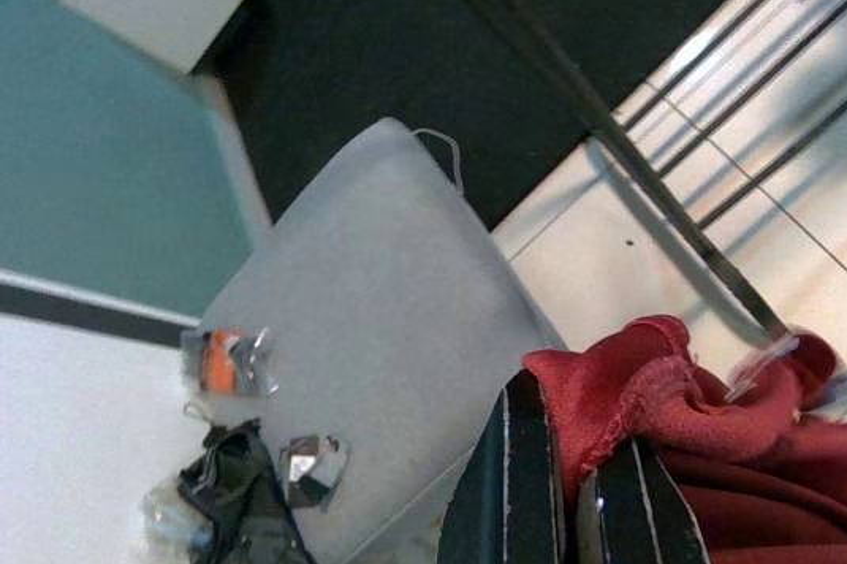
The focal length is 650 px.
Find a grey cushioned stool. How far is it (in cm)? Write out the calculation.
Pixel: (363, 349)
Edge pixels: (261, 427), (497, 250)
Apparent size = √((497 − 261)² + (427 − 250)²) = 295 px
Physical size ≈ 44.6 cm
Distance from the camera = focal length × physical size / apparent size = 650 × 44.6 / 295 = 98.3 cm
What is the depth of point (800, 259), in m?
0.97
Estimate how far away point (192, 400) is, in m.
1.10
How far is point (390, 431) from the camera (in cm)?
83.6
